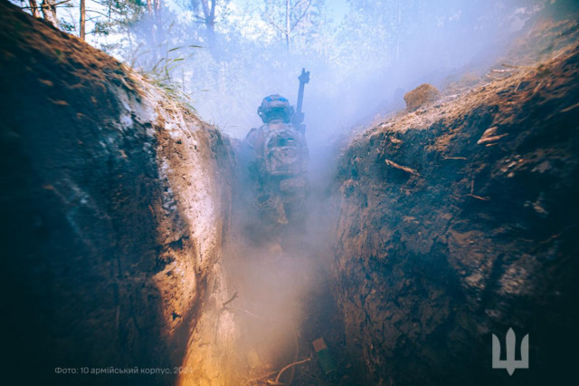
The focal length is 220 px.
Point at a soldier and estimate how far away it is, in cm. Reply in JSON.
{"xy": [279, 167], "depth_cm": 150.3}
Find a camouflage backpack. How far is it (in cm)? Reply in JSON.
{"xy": [283, 151], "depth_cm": 151.9}
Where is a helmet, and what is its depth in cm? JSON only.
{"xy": [275, 109], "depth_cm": 177.6}
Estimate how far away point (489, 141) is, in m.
0.55
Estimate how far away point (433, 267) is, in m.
0.62
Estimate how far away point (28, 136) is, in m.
0.44
